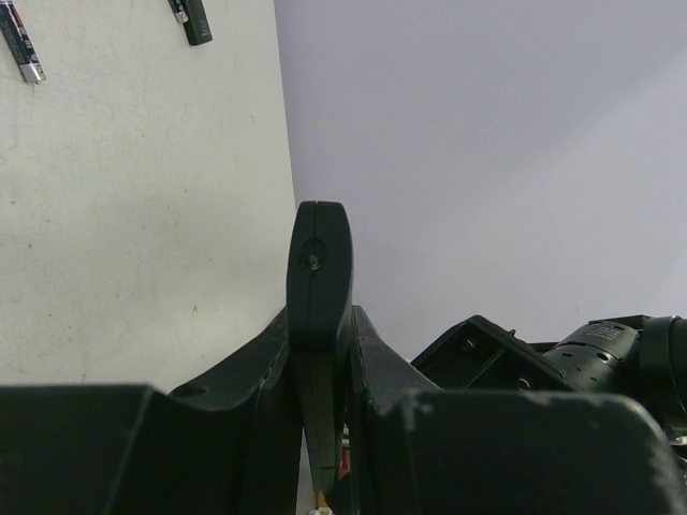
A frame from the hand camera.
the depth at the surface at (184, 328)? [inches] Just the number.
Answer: 15.4
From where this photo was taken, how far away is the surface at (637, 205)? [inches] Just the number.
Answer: 29.3
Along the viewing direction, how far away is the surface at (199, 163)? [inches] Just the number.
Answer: 17.3
